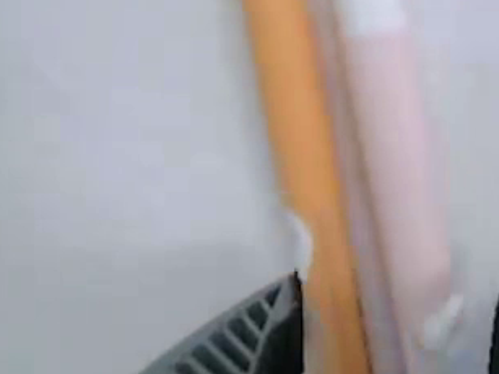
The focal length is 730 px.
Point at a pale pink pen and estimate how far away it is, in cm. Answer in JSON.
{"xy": [376, 46], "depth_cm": 12.6}
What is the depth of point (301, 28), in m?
0.127
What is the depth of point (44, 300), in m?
0.159
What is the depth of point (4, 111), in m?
0.148
